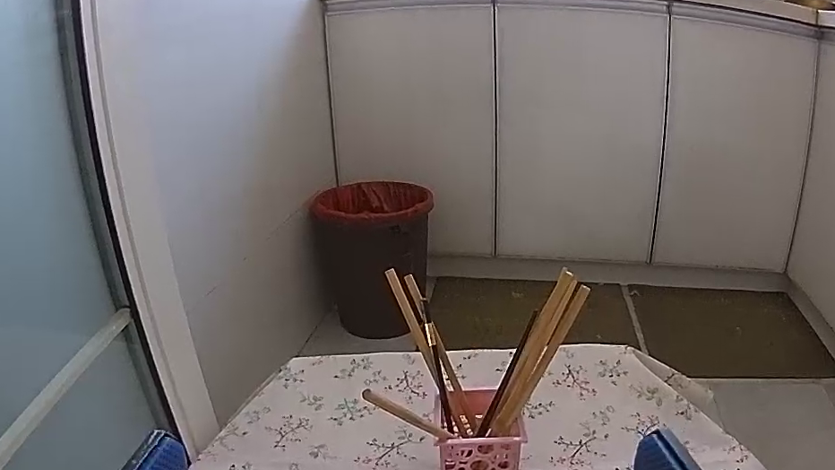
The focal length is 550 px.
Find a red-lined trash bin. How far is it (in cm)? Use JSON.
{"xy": [371, 226], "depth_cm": 108.4}
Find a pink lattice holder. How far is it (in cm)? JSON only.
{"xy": [481, 468], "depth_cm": 45.0}
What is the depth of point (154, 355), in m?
0.505
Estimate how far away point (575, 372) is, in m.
0.643
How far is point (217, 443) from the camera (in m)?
0.574
